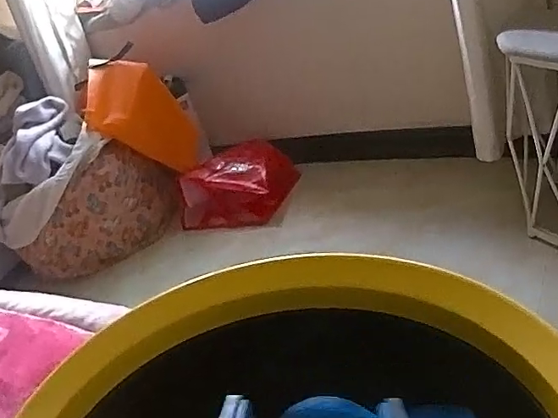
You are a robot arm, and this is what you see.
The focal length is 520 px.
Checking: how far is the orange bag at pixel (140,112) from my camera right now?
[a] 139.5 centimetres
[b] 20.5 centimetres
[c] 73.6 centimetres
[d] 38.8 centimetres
[a]
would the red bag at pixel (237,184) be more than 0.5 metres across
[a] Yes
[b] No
[b]
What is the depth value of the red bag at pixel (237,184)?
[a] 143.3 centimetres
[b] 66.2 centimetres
[a]
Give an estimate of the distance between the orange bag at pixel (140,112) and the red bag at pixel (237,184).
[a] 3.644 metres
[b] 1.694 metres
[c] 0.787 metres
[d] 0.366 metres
[d]
